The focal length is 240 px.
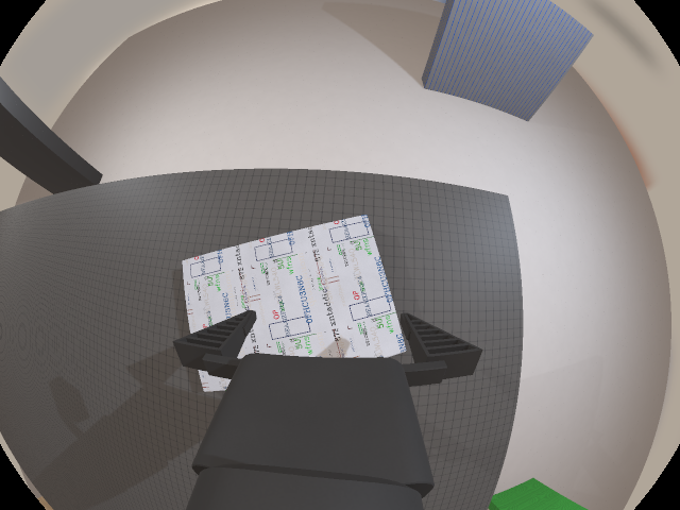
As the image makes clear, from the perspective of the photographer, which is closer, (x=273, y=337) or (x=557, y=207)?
(x=273, y=337)

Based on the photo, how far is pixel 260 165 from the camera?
40.31 inches

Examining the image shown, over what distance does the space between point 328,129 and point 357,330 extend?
113.2cm

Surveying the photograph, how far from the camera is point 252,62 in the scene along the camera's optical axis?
129.2 cm

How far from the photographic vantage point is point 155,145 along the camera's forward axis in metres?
1.076

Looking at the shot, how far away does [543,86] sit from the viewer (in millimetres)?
896

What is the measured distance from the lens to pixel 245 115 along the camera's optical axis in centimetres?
112.0

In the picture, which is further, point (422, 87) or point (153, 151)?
point (422, 87)

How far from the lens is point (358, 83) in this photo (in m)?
1.210

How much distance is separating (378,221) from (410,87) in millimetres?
1468

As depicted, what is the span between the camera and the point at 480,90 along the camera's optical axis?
1.125 meters

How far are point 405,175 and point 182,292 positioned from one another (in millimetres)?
1013

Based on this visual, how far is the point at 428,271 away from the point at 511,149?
4.852 ft

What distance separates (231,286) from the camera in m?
0.202

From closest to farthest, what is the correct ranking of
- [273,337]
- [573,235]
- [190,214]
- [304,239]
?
1. [273,337]
2. [304,239]
3. [190,214]
4. [573,235]

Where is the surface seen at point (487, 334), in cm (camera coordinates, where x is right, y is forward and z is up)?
(15.3, 21.1, -8.2)

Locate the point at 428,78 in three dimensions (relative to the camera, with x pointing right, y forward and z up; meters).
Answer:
(0.543, 1.136, 1.082)
